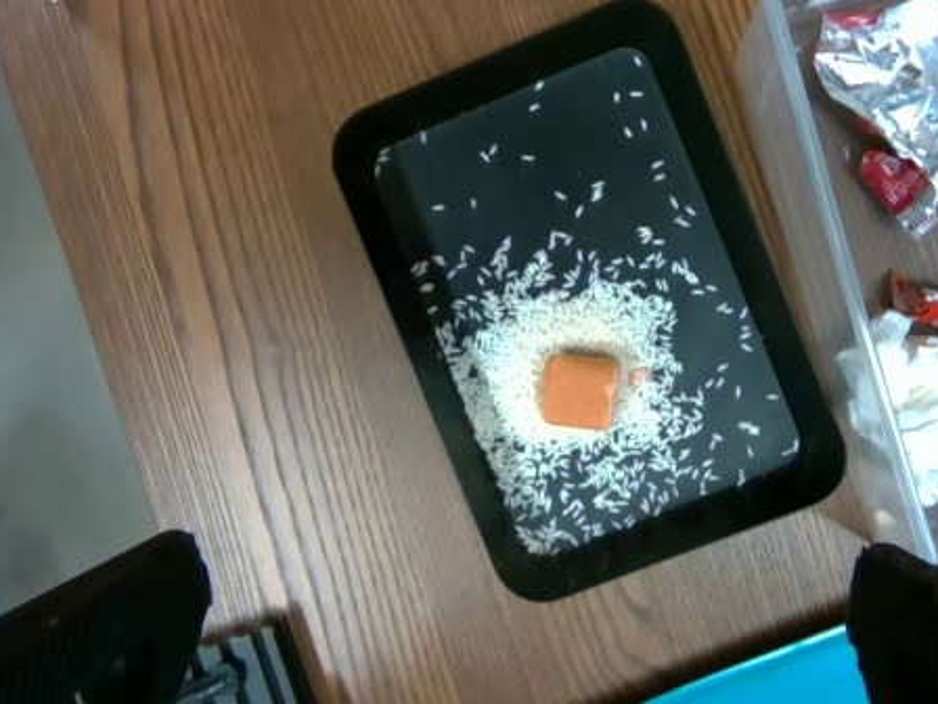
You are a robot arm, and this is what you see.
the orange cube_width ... 3.9 centimeters
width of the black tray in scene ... 20.0 centimeters
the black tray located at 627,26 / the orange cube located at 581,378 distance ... 19.1 centimeters
